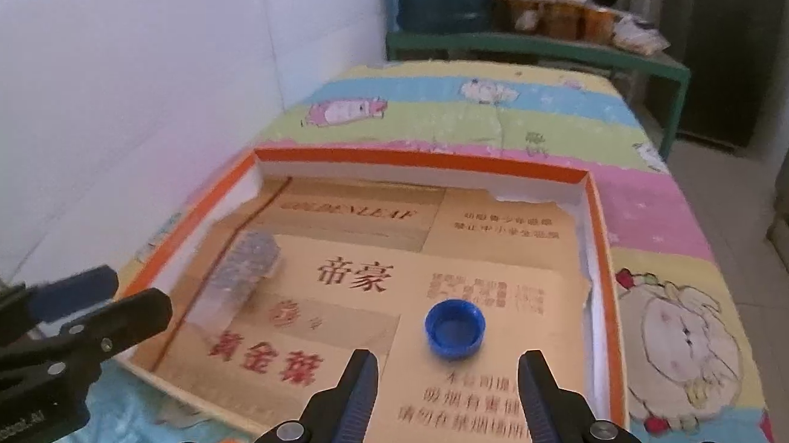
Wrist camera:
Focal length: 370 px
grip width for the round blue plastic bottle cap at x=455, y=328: 3.1 centimetres.
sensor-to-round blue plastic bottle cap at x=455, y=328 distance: 19.3 centimetres.
